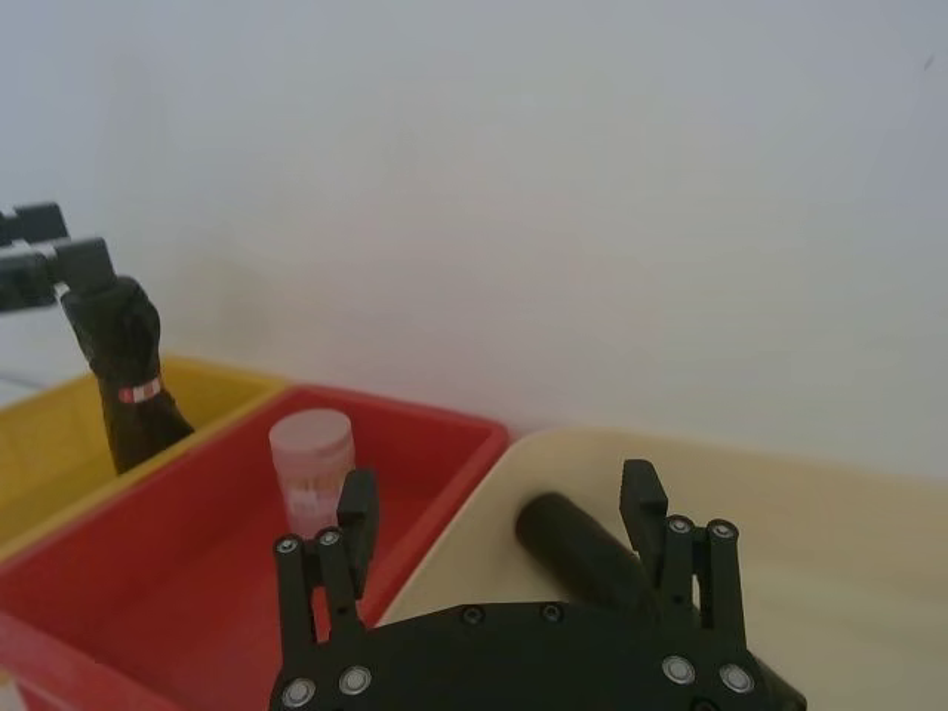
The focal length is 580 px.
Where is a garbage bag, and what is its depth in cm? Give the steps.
Location: (571, 536)
Edge pixels: (561, 586), (609, 533)
Size in the image = √((609 - 561)² + (586 - 533)²) = 72 px
Actual size ≈ 3.9 cm
Depth = focal length · actual size / size in the image = 580 · 3.9 / 72 = 31.4 cm
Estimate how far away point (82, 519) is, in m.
0.299
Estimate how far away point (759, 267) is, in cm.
29.9
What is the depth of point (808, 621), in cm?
31.1
